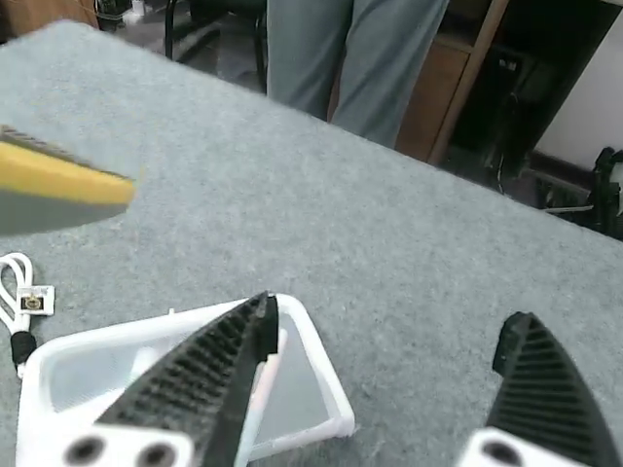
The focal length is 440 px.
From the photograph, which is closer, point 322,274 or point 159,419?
point 159,419

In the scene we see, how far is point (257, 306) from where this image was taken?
0.120m

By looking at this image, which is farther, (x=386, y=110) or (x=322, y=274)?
(x=386, y=110)

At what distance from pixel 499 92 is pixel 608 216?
1.781 ft

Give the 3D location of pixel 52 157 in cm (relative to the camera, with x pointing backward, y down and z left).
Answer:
(-16.9, -2.7, 9.6)

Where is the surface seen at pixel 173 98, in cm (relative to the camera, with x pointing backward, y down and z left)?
(-58.3, -17.1, 17.3)

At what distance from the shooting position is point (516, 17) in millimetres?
1334

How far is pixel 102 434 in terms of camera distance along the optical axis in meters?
0.076

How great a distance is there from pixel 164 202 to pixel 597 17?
4.684 ft

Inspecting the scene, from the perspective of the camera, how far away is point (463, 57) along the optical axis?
1.146 meters

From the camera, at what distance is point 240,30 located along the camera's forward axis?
6.221 feet

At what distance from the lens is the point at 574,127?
1544 mm

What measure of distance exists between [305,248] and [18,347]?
25.5cm

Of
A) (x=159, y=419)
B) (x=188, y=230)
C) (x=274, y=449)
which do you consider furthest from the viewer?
(x=188, y=230)

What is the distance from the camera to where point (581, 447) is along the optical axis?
0.075m

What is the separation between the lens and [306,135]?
559 millimetres

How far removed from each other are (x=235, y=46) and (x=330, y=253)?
1672 millimetres

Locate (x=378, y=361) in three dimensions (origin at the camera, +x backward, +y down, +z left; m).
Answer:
(-0.373, 0.112, -0.062)

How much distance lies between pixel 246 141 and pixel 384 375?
31.9 centimetres

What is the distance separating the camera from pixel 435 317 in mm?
406

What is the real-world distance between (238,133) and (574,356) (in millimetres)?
427

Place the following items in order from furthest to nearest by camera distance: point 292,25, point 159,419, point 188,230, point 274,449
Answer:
point 292,25
point 188,230
point 274,449
point 159,419

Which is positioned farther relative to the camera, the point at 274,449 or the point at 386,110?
the point at 386,110
